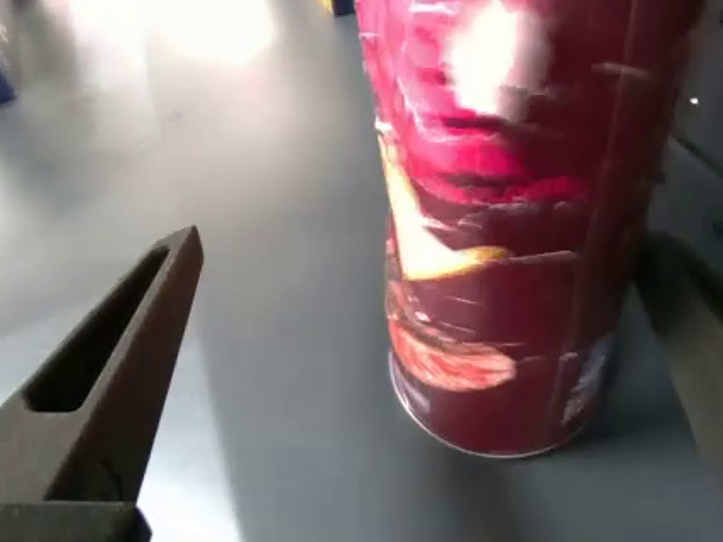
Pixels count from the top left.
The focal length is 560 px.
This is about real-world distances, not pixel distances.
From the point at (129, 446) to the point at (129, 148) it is 9.9 inches.
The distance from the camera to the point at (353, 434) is 7.4 inches.
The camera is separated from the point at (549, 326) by 4.5 inches.
